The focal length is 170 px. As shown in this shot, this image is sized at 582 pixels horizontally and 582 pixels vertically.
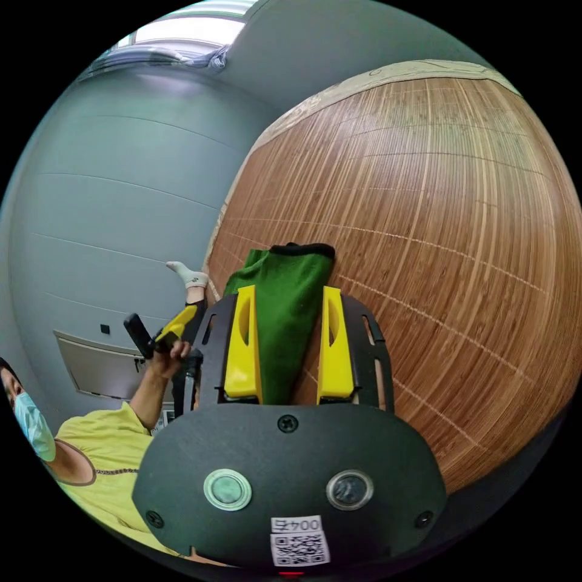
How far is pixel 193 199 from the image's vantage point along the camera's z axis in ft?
3.273

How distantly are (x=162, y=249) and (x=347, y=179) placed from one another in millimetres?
1337

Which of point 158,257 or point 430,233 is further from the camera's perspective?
point 158,257

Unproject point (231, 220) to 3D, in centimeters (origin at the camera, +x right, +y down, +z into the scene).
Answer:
(-21.5, -27.9, 58.2)

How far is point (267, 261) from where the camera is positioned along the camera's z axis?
10.56 inches

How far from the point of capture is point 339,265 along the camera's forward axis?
0.617 ft

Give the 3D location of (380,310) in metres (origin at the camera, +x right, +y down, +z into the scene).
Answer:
(0.084, 0.014, 0.142)

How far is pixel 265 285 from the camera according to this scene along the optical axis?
0.261 meters

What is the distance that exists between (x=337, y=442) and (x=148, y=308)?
1.623m

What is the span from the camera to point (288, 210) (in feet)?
0.976

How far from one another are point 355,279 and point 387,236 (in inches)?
2.13

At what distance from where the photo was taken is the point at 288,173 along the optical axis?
1.062ft

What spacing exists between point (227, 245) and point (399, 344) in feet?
1.895

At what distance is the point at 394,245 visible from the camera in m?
0.138

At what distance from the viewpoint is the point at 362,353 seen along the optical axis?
0.240ft

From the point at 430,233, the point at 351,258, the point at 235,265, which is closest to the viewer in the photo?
the point at 430,233

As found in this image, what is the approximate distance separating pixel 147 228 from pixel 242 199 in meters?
0.927

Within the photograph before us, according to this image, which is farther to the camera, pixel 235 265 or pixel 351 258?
pixel 235 265

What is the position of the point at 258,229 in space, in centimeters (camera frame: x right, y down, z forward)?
(-7.2, -15.6, 38.6)

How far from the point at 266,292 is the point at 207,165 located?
4.174 ft

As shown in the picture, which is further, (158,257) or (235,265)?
(158,257)

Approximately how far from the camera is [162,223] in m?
0.950

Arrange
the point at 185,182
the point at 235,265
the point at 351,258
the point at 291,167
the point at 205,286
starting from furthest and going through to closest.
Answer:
the point at 185,182
the point at 205,286
the point at 235,265
the point at 291,167
the point at 351,258
